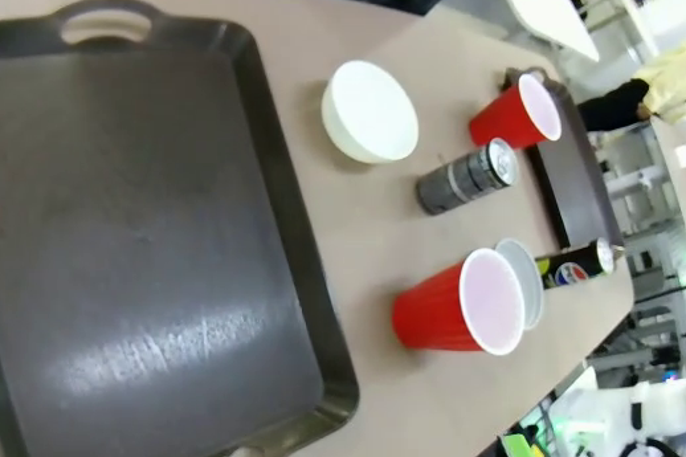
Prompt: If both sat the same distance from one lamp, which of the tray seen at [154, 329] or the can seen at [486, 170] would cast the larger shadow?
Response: the tray

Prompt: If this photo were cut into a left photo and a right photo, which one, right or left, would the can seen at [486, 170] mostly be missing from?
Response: left

